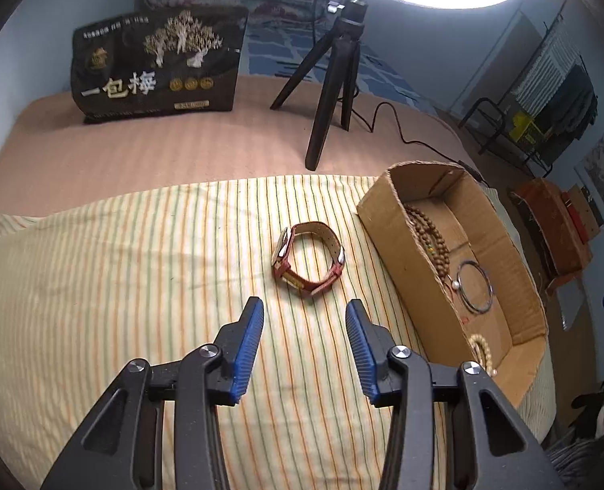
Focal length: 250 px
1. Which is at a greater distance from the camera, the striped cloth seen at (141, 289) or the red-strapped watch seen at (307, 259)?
the red-strapped watch
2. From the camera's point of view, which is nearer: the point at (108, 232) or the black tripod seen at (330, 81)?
the point at (108, 232)
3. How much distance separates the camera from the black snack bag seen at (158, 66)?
194mm
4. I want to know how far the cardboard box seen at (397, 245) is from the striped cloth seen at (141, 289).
202mm
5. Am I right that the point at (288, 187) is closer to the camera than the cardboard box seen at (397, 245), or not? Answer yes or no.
no
